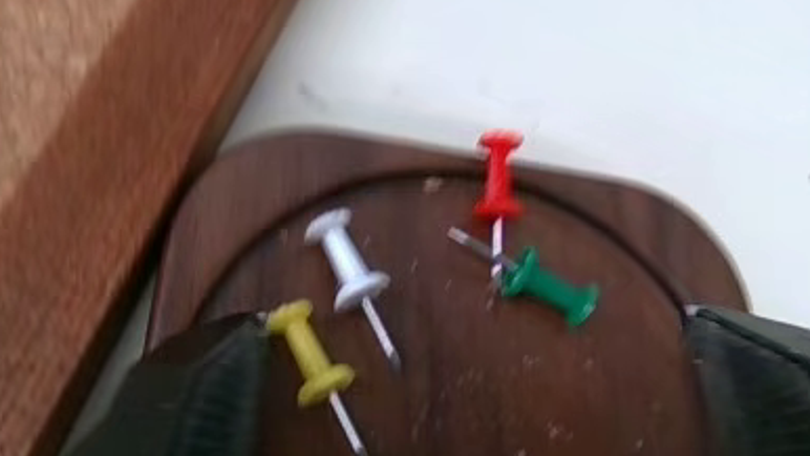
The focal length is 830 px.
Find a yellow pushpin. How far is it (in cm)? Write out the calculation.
Pixel: (328, 379)
Endpoints: (290, 304), (355, 455)
Span in the image = sqrt((355 - 290)^2 + (455 - 304)^2) = 164 px
Real span: about 2.2 cm
Depth = focal length * real span / span in the image = 830 * 2.2 / 164 = 11.1 cm
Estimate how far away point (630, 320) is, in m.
0.124
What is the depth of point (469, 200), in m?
0.125
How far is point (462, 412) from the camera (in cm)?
11.3
